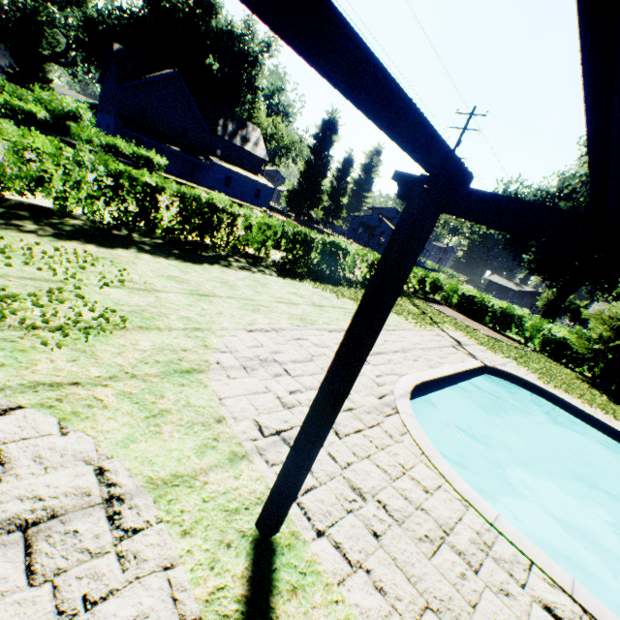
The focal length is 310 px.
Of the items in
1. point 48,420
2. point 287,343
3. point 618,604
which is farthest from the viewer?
point 618,604

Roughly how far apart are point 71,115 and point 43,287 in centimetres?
2249

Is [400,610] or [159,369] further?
[159,369]

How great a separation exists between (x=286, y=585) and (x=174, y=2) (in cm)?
7296

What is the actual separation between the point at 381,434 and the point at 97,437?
3621mm

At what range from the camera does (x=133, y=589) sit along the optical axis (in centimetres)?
201

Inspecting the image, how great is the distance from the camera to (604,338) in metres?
15.6

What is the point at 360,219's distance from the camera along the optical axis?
63344mm

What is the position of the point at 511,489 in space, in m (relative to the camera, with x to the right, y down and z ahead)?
(6.43, 5.75, 9.91)

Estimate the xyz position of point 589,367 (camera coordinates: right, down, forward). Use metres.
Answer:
(16.75, 3.45, 18.58)

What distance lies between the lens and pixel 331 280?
14.5m

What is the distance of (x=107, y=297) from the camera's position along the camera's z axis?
5.25 meters

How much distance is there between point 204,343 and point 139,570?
130 inches

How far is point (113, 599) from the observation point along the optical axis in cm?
193

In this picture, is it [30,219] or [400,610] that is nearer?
[400,610]

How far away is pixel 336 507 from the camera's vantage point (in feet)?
10.5

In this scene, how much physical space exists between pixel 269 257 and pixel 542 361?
50.9ft

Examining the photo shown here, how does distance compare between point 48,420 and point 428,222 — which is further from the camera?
point 48,420

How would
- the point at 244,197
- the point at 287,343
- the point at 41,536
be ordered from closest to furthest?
the point at 41,536 < the point at 287,343 < the point at 244,197

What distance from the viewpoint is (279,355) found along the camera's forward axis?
5770 millimetres

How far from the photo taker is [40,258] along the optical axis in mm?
5617

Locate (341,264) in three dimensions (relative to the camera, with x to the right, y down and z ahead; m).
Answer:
(1.61, -2.30, 15.85)

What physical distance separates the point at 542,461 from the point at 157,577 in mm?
13926
